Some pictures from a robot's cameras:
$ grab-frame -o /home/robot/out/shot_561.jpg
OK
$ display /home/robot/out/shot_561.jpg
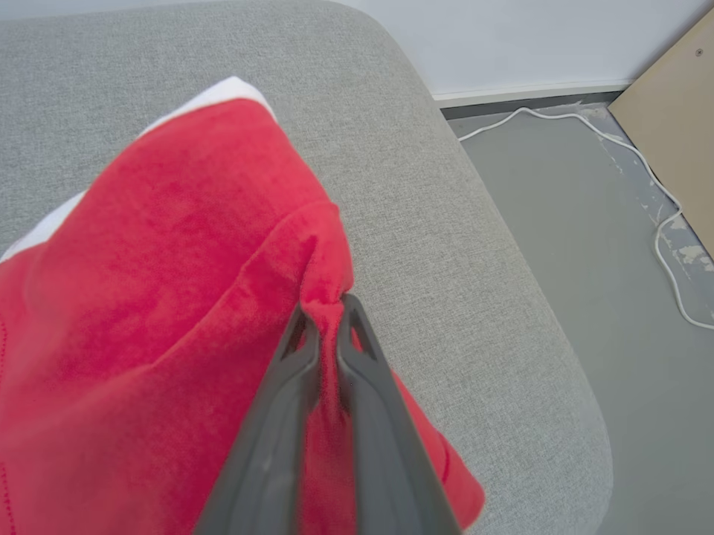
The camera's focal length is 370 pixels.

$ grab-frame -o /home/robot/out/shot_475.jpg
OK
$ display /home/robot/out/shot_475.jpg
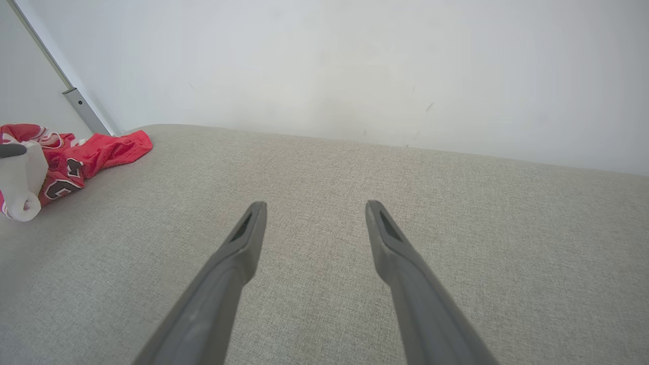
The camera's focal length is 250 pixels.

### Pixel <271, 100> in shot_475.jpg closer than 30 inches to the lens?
Yep

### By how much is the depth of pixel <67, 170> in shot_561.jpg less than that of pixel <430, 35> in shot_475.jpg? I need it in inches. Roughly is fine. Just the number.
7

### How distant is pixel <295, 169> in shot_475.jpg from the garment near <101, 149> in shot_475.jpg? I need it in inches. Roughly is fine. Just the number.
13

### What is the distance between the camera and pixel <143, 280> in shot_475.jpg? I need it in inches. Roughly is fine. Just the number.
9

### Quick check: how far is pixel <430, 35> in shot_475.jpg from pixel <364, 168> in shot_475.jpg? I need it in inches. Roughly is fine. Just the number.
10

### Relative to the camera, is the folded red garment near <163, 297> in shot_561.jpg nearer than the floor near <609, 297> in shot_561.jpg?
Yep

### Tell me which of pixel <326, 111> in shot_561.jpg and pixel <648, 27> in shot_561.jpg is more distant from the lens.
pixel <648, 27> in shot_561.jpg

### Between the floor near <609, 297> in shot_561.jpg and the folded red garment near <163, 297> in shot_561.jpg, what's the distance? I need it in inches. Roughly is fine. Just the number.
31

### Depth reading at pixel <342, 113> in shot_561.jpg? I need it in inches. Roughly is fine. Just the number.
11

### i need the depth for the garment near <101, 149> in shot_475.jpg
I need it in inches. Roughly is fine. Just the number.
16

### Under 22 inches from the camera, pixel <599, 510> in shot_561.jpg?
Yep

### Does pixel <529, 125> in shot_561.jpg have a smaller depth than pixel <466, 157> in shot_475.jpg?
Nope

